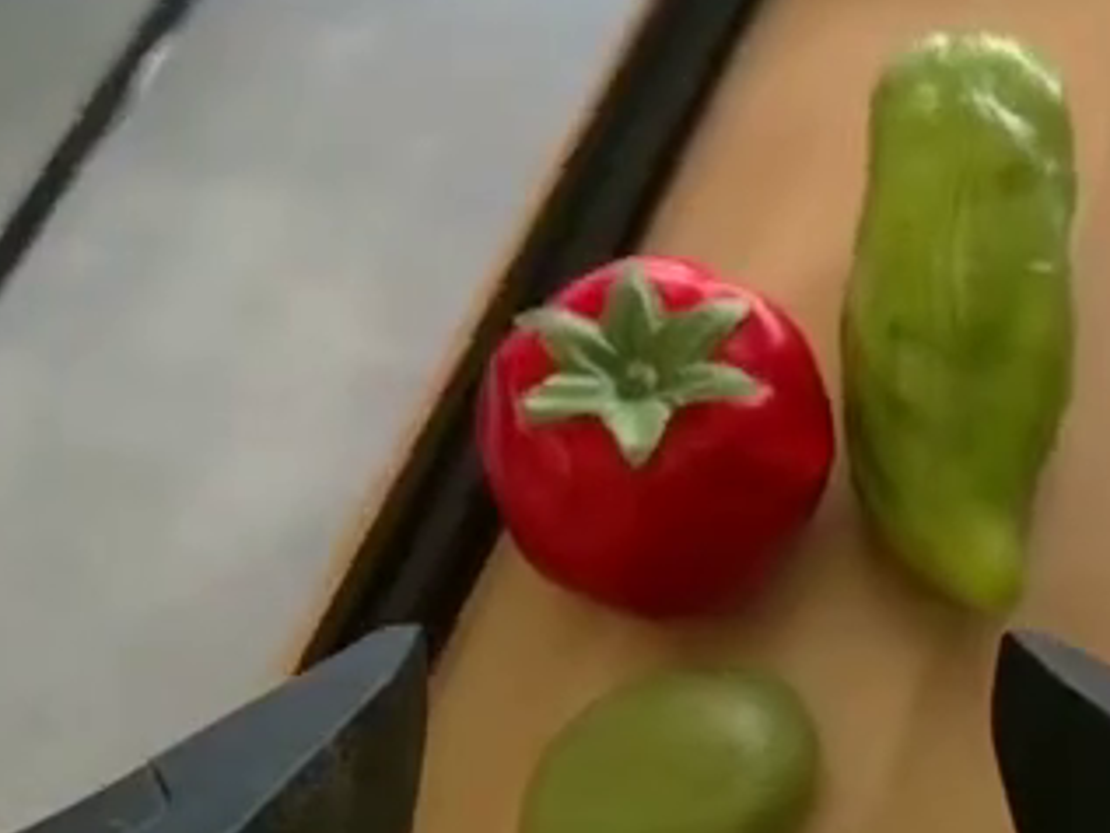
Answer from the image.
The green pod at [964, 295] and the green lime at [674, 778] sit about 10.2 centimeters from each other.
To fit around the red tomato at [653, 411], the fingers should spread 6.5 centimeters.
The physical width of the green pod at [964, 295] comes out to 4.3 centimeters.
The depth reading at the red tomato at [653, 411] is 19.4 centimeters.
